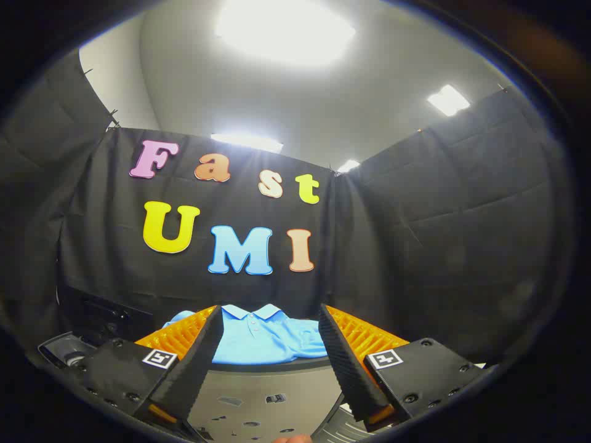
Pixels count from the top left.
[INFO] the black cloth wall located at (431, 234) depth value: 69.1 centimetres
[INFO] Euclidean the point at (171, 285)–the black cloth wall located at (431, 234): 124.4 centimetres
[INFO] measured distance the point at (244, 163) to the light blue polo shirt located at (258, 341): 122.7 centimetres
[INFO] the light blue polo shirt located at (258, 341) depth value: 30.1 centimetres
